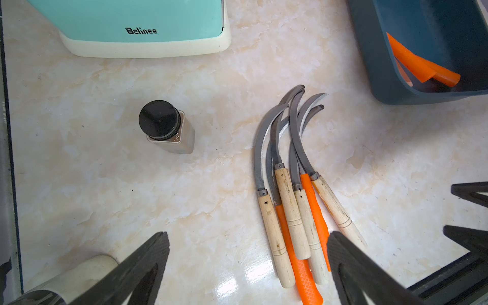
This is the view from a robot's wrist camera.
the pale handle at (292, 212) depth estimate: 26.1 centimeters
the small black-capped bottle gripper-relative location: left by 8.9 centimeters / up by 1.9 centimeters / forward by 11.7 centimeters
required lateral move for the pale handle at (292, 212): right
